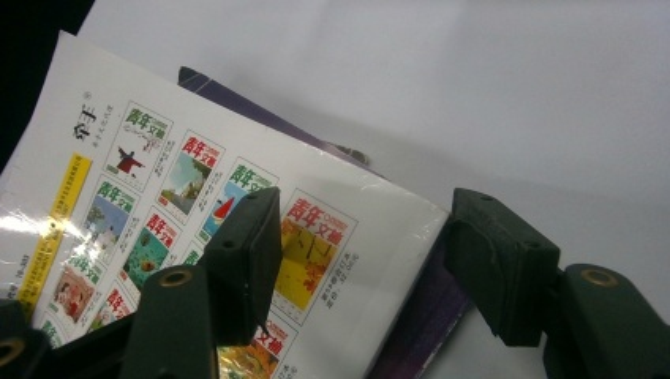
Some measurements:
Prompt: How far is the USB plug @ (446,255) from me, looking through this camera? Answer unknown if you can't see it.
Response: unknown

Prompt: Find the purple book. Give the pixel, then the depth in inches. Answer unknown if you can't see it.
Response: (422,316), 4 inches

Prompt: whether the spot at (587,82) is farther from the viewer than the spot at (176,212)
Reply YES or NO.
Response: NO

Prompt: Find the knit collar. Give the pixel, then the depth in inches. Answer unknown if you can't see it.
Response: unknown

